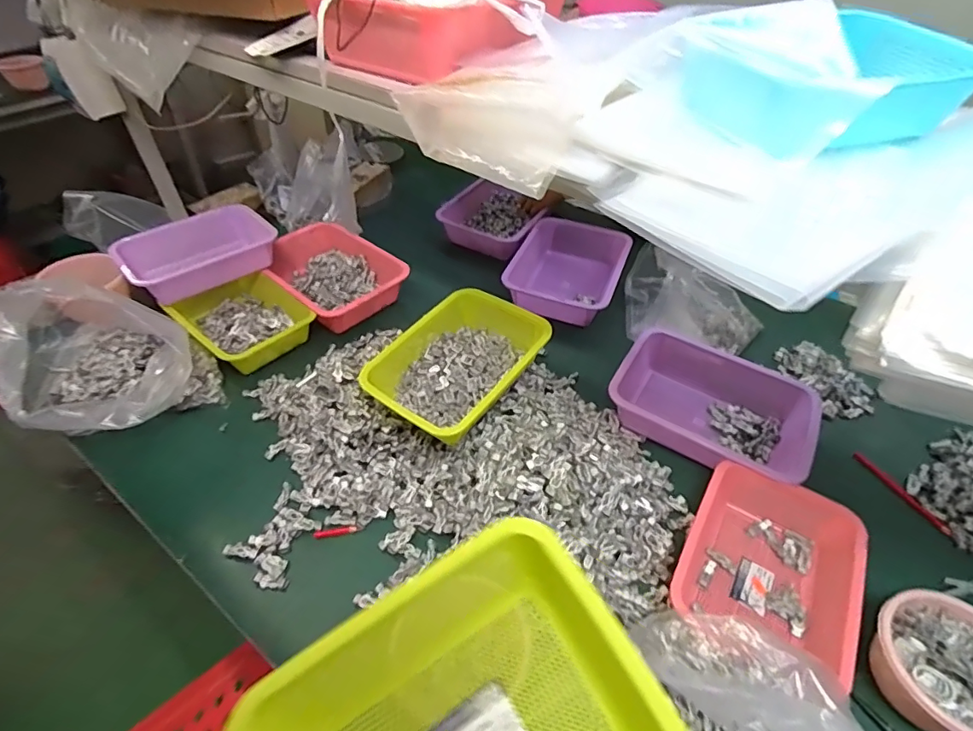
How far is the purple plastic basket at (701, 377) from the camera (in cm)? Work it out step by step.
Opposite edges: (614, 374), (816, 447)
Actual size ≈ 36.3 cm
Size in the image = √((816 − 614)² + (447 − 374)²) = 215 px
Focal length ≈ 510 px
Depth = focal length × actual size / size in the image = 510 × 36.3 / 215 = 86.1 cm
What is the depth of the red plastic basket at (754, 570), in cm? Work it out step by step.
Opposite edges: (688, 531), (863, 611)
Actual size ≈ 25.1 cm
Size in the image = √((863 − 688)² + (611 − 531)²) = 192 px
Depth = focal length × actual size / size in the image = 510 × 25.1 / 192 = 66.7 cm
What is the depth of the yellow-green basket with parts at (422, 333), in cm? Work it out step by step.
Opposite edges: (509, 302), (399, 416)
Actual size ≈ 24.6 cm
Size in the image = √((509 − 399)² + (416 − 302)²) = 158 px
Depth = focal length × actual size / size in the image = 510 × 24.6 / 158 = 79.4 cm
